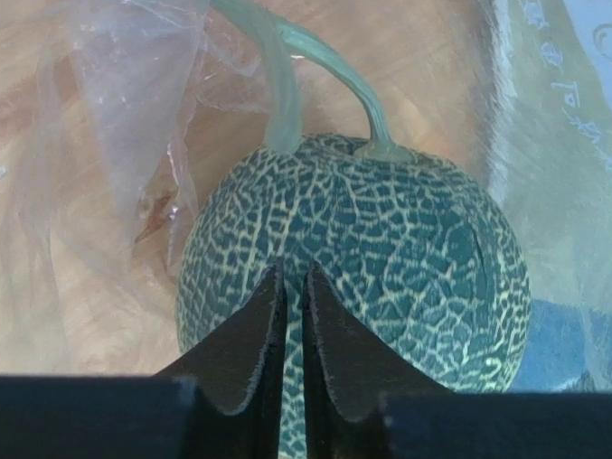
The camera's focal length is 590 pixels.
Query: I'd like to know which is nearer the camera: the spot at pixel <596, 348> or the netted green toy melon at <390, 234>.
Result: the netted green toy melon at <390, 234>
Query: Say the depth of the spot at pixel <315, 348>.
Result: 0.095 meters
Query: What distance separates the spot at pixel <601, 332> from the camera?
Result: 0.292 meters
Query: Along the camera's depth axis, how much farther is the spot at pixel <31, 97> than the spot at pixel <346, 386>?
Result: 0.130 meters
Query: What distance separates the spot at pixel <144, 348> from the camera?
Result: 0.248 meters
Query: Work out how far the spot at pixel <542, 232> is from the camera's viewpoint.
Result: 0.288 meters
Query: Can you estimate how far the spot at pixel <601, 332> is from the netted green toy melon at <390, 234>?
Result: 0.193 meters
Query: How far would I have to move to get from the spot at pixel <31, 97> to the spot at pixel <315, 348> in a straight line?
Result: 0.164 meters
